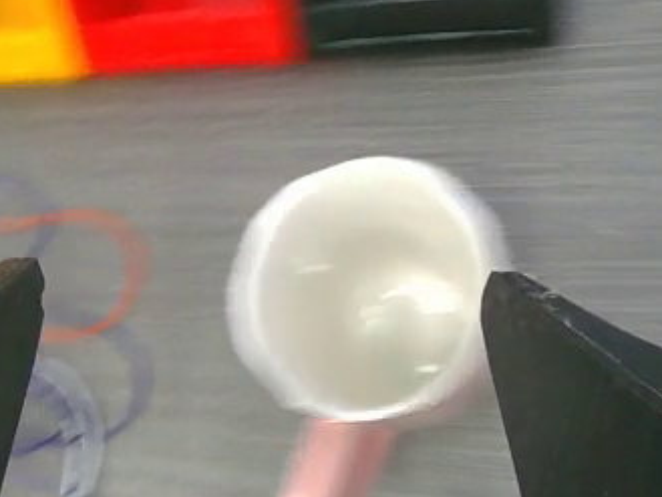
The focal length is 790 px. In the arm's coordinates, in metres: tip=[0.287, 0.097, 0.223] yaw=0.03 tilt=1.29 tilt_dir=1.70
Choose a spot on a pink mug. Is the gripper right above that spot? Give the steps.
Pink mug: pixel (359, 304)
Going straight down, the gripper lands at: (432, 416)
Offset right in the picture ≈ -0.019 m
Offset up in the picture ≈ 0.038 m
Picture right, in the arm's axes = (cos(yaw), sin(yaw)) = (cos(0.03), sin(0.03)) = (1.000, 0.030)
Picture up, in the arm's axes = (-sin(yaw), cos(yaw)) = (-0.030, 1.000)
Move = offset right × picture right + offset up × picture up = -0.019 × (1.000, 0.030) + 0.038 × (-0.030, 1.000) = (-0.020, 0.037) m
Goal = tip + move = (0.287, 0.097) + (-0.020, 0.037) = (0.267, 0.134) m
Length of the move = √((-0.020)² + 0.037²) = 0.042 m
Lined up (within 0.02 m)? 0.042 ≥ 0.02, so no
